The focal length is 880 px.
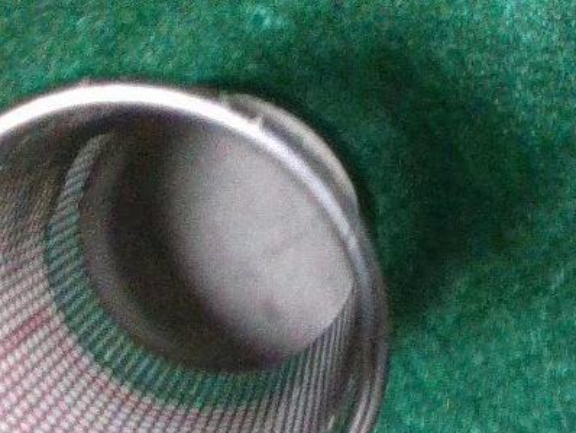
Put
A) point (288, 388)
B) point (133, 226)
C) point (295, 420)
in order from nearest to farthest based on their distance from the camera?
point (295, 420)
point (288, 388)
point (133, 226)

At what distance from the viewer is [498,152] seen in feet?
0.80

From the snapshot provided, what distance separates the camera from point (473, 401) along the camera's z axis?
0.840ft

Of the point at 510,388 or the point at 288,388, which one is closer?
the point at 288,388

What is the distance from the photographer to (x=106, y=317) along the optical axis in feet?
0.79

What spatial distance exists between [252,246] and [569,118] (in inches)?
3.70

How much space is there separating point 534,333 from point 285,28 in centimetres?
11.2

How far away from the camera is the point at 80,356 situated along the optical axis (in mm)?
218

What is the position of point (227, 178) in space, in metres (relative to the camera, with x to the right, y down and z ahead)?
(-0.016, -0.010, 0.243)

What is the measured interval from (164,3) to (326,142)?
5.8cm

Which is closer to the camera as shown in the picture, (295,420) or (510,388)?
(295,420)

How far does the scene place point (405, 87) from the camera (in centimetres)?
24.2

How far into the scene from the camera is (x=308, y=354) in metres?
0.24

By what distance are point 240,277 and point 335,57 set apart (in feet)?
0.22

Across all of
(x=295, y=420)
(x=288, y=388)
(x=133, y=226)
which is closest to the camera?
(x=295, y=420)

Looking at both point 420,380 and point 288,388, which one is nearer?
point 288,388

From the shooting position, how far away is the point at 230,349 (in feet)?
0.82

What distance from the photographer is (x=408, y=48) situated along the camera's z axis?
241mm

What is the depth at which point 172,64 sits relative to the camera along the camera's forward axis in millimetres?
246

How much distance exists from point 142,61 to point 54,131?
7.8cm

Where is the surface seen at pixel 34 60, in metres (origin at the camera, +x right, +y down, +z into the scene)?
(-0.070, -0.043, 0.249)

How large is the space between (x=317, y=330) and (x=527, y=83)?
89 mm

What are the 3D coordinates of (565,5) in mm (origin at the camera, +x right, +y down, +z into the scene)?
(74, -56, 235)
